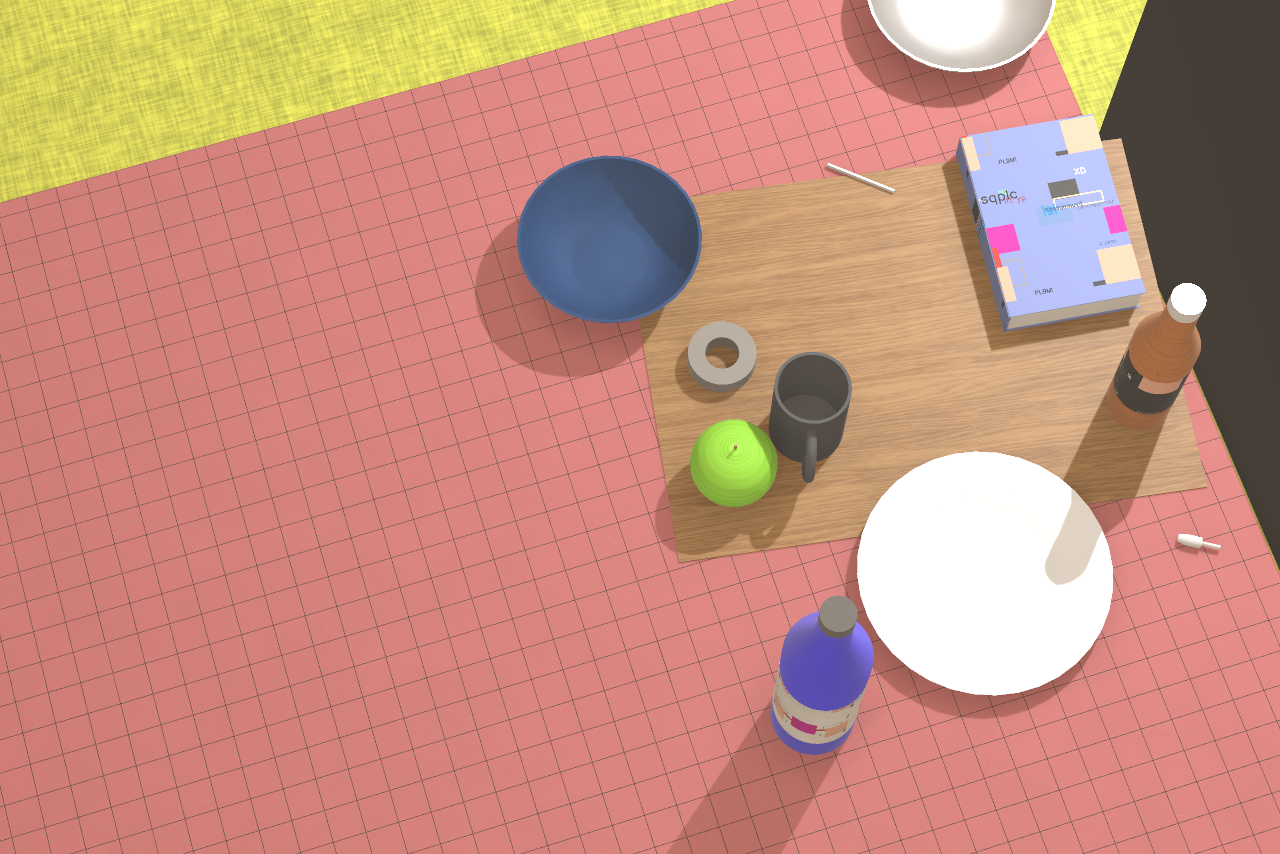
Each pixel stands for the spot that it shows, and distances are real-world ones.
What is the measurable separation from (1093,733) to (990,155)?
1.851ft

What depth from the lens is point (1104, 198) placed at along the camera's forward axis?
2428mm

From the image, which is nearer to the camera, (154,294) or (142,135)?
(154,294)

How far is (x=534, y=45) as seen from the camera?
10.572 ft

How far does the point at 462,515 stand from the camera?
2.35m

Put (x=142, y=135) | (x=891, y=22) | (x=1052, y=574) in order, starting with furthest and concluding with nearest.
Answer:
1. (x=142, y=135)
2. (x=891, y=22)
3. (x=1052, y=574)

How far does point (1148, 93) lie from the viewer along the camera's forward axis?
2942mm

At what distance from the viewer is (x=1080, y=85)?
320.5 centimetres

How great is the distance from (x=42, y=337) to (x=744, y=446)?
67.7cm

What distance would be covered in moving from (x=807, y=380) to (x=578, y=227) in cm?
27.6

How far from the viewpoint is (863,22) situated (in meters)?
2.54

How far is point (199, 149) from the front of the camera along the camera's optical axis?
248.4cm

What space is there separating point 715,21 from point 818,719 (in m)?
0.76

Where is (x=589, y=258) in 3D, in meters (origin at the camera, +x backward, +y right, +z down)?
(-2.437, -0.048, -0.161)

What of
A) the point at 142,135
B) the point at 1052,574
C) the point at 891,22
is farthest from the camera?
the point at 142,135

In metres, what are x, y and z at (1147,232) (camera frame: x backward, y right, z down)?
(-3.084, 0.614, -0.235)

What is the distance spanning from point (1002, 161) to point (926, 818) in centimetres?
63.8

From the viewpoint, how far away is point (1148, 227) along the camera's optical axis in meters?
3.08

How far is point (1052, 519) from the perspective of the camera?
2336mm

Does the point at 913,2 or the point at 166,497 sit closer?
the point at 166,497

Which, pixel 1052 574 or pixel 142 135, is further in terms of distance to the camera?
pixel 142 135

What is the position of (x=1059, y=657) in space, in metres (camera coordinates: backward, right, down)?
(-2.283, 0.376, 0.206)

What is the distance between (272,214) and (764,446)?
0.54 m
